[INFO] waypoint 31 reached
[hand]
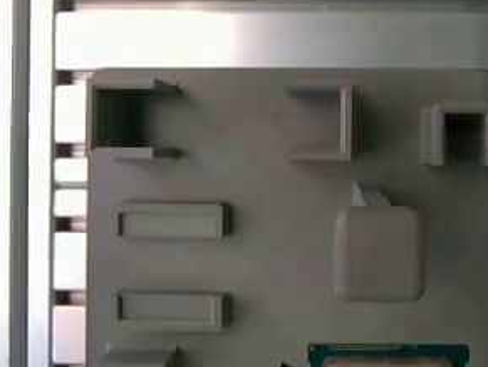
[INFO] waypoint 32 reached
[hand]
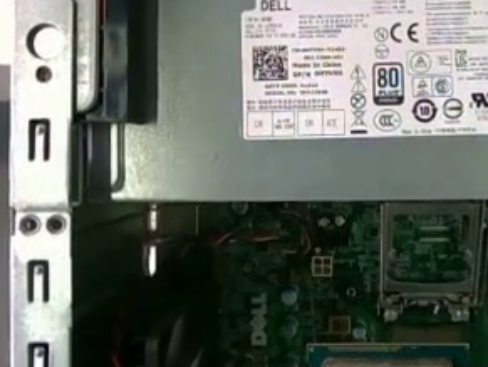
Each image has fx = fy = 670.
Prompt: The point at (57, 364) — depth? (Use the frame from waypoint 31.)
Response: About 38.8 centimetres.

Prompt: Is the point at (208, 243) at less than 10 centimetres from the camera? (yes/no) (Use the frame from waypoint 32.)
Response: No.

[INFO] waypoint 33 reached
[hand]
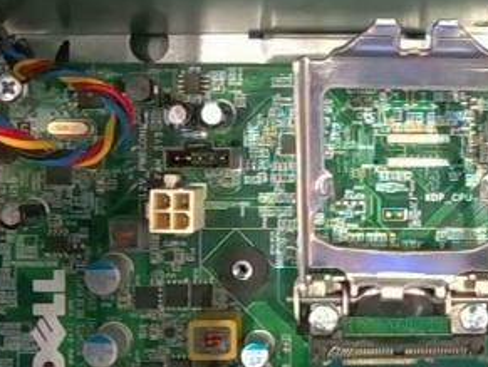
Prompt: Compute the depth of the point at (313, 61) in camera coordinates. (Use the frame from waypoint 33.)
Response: About 13.0 centimetres.

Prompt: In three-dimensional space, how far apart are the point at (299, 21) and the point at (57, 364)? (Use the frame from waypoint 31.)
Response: About 22.8 centimetres.

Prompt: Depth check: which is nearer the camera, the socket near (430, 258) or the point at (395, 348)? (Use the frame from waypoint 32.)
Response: The point at (395, 348).

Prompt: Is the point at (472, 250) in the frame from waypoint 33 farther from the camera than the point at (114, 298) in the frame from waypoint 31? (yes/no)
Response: No.

